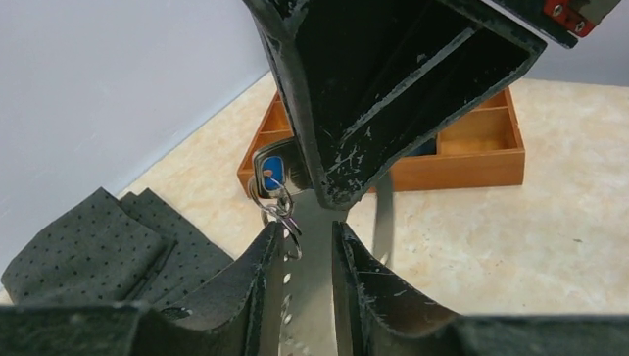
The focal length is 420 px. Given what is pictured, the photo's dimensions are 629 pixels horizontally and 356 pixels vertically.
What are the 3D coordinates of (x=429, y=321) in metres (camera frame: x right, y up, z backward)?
(0.019, -0.024, -0.071)

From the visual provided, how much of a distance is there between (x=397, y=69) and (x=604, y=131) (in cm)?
52.2

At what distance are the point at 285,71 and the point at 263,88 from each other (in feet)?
2.519

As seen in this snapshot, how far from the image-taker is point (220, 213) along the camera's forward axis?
581 mm

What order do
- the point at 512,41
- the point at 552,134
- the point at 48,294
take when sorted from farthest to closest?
the point at 552,134 → the point at 48,294 → the point at 512,41

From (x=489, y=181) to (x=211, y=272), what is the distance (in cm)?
33.5

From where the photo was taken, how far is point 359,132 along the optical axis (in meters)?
0.122

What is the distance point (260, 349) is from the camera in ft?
0.342

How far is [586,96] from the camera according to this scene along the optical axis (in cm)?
56.8

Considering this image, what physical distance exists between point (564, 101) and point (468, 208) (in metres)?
0.234

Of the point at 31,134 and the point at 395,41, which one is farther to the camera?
the point at 31,134

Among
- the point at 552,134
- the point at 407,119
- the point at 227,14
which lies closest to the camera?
the point at 407,119

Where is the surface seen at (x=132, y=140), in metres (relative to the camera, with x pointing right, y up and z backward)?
(-0.311, 0.064, -0.717)

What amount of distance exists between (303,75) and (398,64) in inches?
1.08

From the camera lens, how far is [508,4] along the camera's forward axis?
0.263ft

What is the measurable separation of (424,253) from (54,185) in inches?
21.64

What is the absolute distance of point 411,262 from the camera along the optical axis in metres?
0.442

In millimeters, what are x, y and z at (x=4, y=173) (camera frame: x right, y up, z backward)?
(-433, 7, -578)

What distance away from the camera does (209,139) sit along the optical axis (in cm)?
74.5

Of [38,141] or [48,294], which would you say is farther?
[38,141]

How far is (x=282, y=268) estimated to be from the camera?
0.135 meters

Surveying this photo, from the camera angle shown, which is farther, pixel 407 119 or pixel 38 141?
pixel 38 141

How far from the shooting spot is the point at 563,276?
1.276ft
